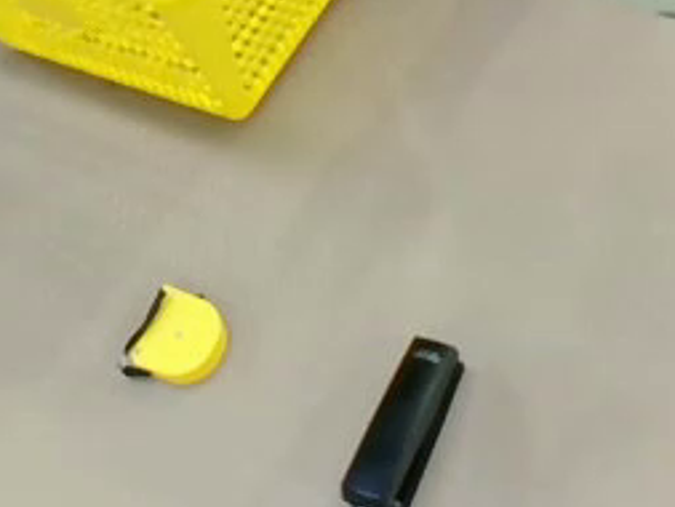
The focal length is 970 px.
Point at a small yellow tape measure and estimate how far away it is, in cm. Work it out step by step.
Location: (177, 348)
Edges: (160, 380), (202, 296)
Size in pixels = √((202 - 160)² + (380 - 296)²) = 94 px
Actual size ≈ 6.2 cm
Distance from the camera = focal length · actual size / size in pixels = 970 · 6.2 / 94 = 64.0 cm
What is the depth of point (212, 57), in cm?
64.9
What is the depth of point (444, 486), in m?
0.56
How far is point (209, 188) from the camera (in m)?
0.71
